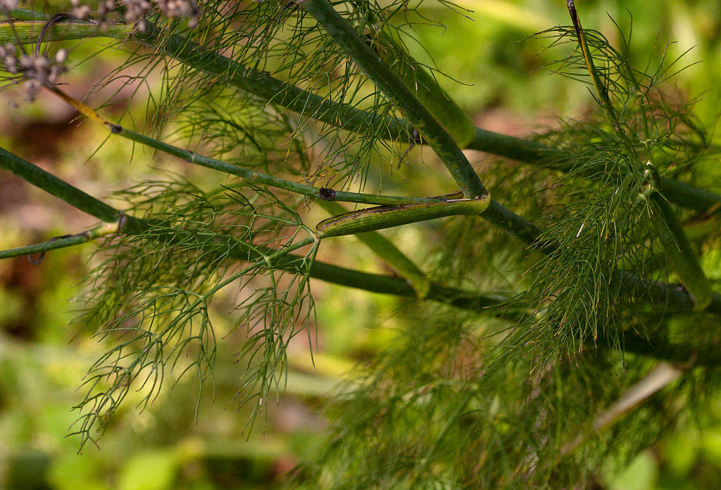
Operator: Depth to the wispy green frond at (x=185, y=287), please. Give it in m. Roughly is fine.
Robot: 0.27 m.
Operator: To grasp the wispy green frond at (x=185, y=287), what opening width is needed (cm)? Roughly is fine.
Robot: 8 cm.
